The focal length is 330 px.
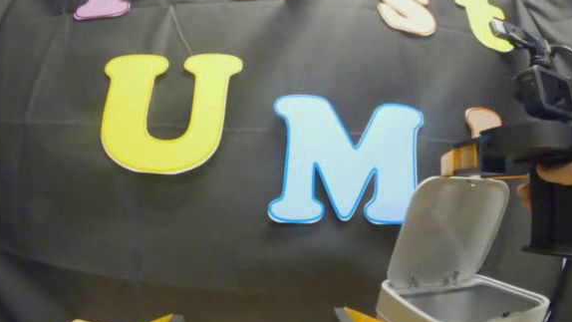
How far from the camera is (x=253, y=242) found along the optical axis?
0.74 m

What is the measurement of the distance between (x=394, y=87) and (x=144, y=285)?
2.988 ft

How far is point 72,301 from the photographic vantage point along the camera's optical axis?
64.4cm

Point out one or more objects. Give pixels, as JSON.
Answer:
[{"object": "white desktop bin", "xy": [465, 312]}]

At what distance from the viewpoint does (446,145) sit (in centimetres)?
85.3

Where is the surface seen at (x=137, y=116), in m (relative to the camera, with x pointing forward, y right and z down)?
(0.736, -0.372, -0.134)

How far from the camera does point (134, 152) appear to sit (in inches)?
28.48

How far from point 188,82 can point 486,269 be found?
107.6cm

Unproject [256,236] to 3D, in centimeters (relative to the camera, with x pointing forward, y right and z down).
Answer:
(74.7, -6.9, 20.7)

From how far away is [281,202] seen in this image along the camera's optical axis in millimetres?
746

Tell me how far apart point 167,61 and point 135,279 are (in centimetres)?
65.5

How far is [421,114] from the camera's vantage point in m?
0.85

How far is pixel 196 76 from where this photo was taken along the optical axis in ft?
2.54

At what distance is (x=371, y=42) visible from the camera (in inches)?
34.62

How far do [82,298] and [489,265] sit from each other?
3.953ft
